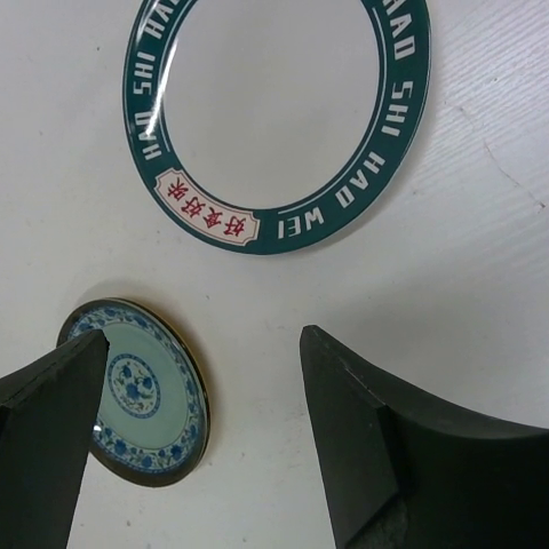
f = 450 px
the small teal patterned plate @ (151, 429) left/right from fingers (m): 0.047 to the left
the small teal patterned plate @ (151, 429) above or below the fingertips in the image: below
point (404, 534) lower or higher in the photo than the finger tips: lower
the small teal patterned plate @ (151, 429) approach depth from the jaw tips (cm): 5.4
